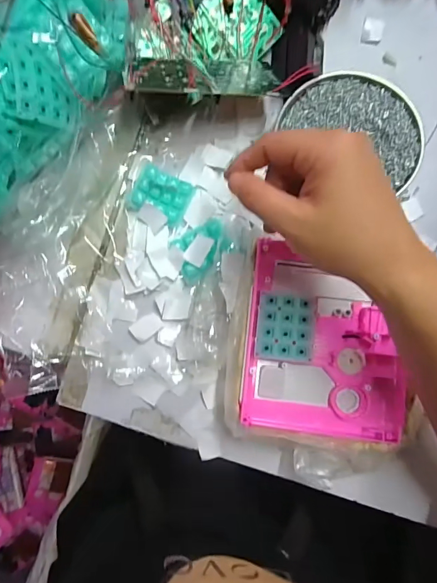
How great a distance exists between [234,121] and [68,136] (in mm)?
168

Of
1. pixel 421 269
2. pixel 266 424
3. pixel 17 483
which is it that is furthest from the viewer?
pixel 17 483

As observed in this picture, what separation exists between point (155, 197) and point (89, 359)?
0.564 feet

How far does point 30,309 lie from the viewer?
35.4cm

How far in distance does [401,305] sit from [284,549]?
26.6 cm

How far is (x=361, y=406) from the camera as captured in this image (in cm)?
34.1

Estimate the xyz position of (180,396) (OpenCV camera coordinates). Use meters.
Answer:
(-0.038, 0.102, 0.365)

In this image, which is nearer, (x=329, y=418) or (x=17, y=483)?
(x=329, y=418)

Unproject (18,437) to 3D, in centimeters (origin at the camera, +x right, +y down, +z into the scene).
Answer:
(-50.5, 37.0, 91.4)

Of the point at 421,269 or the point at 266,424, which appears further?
the point at 266,424

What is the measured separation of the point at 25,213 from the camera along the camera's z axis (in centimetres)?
33.3

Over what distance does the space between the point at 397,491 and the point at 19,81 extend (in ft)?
1.56

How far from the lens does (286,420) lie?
13.15 inches

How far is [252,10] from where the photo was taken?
0.38 meters

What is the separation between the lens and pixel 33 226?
339mm

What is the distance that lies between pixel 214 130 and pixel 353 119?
13.5 centimetres

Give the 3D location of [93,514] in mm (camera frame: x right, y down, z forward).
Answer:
(-128, 229, 375)

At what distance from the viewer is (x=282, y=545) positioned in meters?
0.35

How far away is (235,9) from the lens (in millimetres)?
380

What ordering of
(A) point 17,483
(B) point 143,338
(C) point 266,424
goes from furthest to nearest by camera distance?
(A) point 17,483
(B) point 143,338
(C) point 266,424

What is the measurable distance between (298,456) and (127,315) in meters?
0.20

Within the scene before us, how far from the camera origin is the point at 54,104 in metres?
0.31
